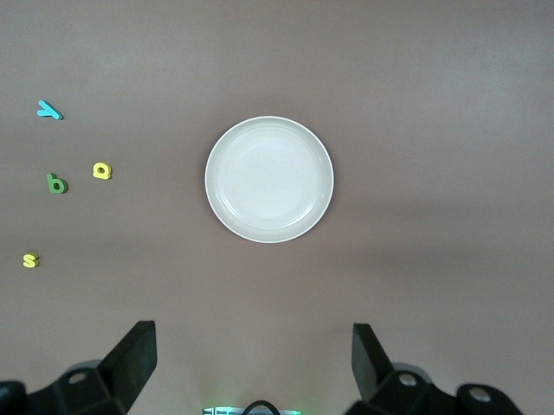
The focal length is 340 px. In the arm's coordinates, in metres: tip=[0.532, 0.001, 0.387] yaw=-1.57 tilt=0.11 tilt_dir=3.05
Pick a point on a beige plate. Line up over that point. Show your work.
Beige plate: at (269, 179)
Where the gripper would land: (272, 191)
Error right in the image: about -0.004 m
Error up in the image: about 0.019 m
Image right, in the arm's axes = (cos(yaw), sin(yaw)) = (cos(-1.57), sin(-1.57)) = (0.001, -1.000)
Image up, in the arm's axes = (-sin(yaw), cos(yaw)) = (1.000, 0.001)
Move = error right * image right + error up * image up = -0.004 * (0.001, -1.000) + 0.019 * (1.000, 0.001) = (0.019, 0.004) m
New position = tip + move = (0.532, 0.001) + (0.019, 0.004) = (0.551, 0.005) m
Distance to move = sqrt(0.019^2 + 0.004^2) = 0.019 m
Lined up before the move (within 0.02 m)? 0.019 < 0.02, so yes
